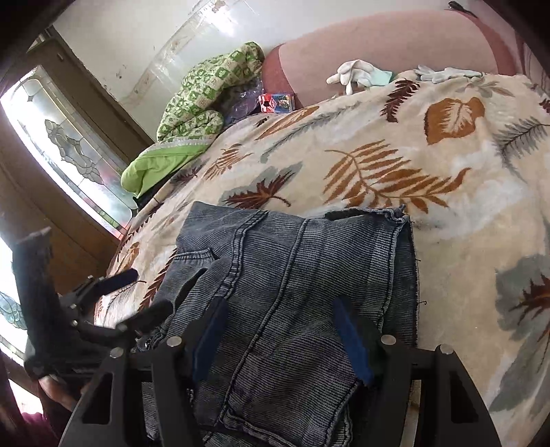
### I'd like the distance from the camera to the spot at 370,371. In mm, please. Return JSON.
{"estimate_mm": 60}

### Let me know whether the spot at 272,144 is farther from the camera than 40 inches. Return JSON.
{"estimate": false}

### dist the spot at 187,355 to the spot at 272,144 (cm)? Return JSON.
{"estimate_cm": 39.8}

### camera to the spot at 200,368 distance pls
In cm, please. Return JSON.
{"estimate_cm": 6.6}

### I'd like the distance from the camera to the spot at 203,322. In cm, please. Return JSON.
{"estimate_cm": 8.7}

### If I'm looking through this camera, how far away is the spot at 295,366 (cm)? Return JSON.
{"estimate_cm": 9.4}

